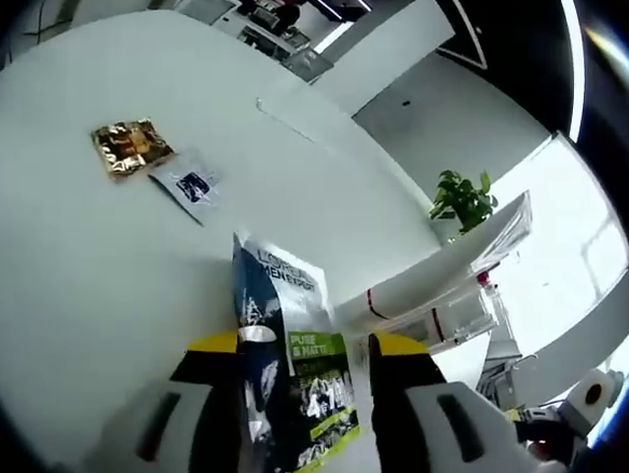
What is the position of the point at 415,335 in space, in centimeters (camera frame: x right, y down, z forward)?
(7.6, 7.4, 14.8)

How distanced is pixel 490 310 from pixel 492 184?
2.62 metres

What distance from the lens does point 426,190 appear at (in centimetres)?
243.5

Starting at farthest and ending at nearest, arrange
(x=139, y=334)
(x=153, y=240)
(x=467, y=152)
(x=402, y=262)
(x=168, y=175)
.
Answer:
1. (x=467, y=152)
2. (x=402, y=262)
3. (x=168, y=175)
4. (x=153, y=240)
5. (x=139, y=334)

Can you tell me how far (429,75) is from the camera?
8.251 ft

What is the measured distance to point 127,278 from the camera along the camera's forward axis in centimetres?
9.4

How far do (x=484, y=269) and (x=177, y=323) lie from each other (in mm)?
216

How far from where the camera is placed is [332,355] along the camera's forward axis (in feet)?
0.50

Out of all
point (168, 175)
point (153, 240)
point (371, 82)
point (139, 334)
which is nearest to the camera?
point (139, 334)

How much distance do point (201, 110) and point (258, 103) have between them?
0.15 m

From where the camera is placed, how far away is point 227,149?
0.21 m

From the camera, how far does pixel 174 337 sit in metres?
0.10

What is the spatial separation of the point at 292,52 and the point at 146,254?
2560 millimetres

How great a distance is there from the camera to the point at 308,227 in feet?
0.79

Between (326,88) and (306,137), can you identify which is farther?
(326,88)

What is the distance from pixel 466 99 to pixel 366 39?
1.54 metres

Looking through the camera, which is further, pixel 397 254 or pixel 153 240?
pixel 397 254

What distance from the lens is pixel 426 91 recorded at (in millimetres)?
2538

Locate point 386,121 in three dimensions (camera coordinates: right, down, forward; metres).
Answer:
(1.082, -1.699, 2.953)

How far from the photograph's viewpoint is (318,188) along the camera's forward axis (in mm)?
310

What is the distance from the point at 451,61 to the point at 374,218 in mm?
3862

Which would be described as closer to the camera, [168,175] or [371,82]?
[168,175]

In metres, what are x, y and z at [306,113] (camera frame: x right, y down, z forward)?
(-0.017, -0.294, 0.491)
